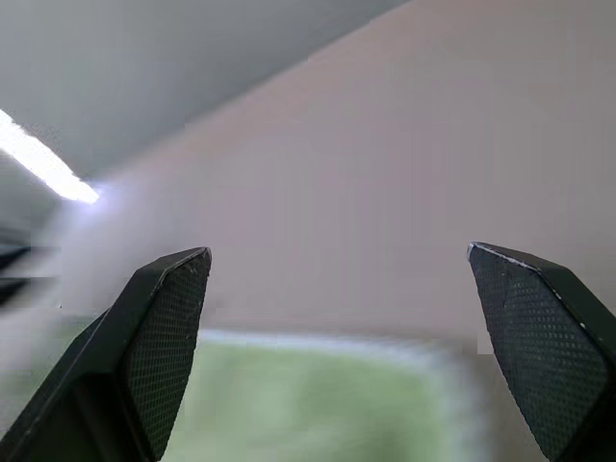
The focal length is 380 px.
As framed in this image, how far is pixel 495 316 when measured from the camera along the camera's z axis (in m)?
0.088

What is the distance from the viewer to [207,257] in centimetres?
9.9

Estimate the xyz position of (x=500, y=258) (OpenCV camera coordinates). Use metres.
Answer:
(0.044, 0.006, 0.085)

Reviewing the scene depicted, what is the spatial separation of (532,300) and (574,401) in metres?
0.018

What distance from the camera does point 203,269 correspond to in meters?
0.096

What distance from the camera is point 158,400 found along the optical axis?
0.067 m

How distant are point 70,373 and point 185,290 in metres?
0.030

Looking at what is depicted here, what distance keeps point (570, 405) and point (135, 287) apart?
78 mm

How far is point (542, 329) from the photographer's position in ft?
0.229

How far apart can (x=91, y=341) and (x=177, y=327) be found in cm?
2.0

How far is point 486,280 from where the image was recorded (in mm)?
93

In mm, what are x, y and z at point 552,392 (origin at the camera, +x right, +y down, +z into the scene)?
(44, 29, 67)

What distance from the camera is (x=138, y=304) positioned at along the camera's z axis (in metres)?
0.065

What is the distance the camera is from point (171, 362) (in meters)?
0.074

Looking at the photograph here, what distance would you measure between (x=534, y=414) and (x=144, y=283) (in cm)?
7.8

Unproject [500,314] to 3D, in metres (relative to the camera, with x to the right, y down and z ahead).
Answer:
(0.045, 0.019, 0.085)

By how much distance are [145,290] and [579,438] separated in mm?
77

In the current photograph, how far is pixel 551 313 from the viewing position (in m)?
0.067
